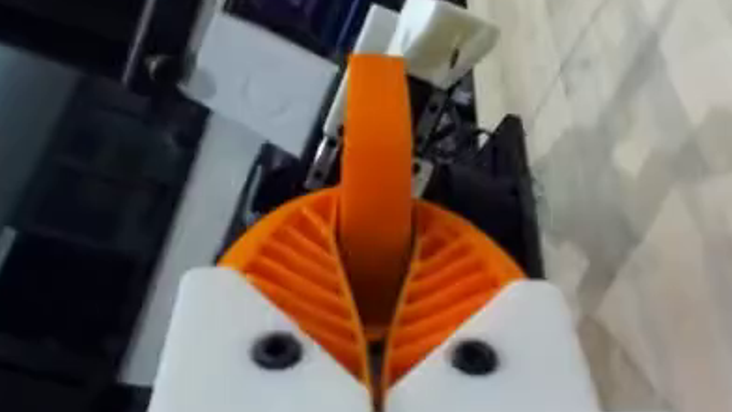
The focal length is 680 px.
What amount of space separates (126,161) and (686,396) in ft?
9.727

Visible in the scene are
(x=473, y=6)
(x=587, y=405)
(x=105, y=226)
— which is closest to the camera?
(x=587, y=405)

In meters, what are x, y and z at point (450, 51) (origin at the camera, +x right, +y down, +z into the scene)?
(0.040, -0.074, 0.320)

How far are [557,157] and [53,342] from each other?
8.635 feet

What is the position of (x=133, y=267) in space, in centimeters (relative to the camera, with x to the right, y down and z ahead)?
(-97.9, 25.8, 289.3)

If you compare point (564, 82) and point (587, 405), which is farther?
point (564, 82)

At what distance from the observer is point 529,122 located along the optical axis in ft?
1.888

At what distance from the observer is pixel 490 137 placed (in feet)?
2.015

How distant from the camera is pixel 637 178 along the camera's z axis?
16.49 inches

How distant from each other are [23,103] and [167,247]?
0.908 m

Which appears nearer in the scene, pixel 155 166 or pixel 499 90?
pixel 499 90

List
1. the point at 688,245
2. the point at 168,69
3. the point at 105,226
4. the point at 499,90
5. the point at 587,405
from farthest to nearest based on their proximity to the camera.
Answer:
the point at 105,226, the point at 499,90, the point at 168,69, the point at 688,245, the point at 587,405

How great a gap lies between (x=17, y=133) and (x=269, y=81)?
293.0 cm

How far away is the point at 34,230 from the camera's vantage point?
9.251 feet

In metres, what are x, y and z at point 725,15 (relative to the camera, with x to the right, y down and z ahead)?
(0.203, -0.108, 0.381)

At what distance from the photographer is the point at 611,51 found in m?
0.484

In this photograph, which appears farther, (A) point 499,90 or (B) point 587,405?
(A) point 499,90

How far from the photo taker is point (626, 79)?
1.499 feet

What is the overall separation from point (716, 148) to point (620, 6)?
170 mm

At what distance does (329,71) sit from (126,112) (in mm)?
2940

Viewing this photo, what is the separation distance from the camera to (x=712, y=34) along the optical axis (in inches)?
15.24

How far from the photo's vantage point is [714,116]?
370mm

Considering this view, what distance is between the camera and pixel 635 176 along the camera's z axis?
42.1 centimetres
